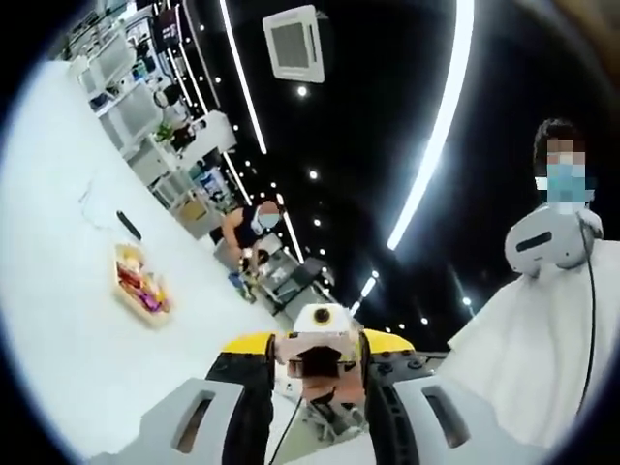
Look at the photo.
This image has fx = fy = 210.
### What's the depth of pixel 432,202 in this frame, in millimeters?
Estimated at 2378 millimeters.

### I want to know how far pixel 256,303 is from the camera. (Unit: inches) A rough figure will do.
66 inches or so.

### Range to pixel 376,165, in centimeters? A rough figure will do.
It's 279 centimeters away.

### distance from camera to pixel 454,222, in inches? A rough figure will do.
89 inches, roughly.

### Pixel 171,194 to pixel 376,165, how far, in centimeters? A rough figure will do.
It comes to 303 centimeters.

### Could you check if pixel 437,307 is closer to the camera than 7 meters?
Yes.

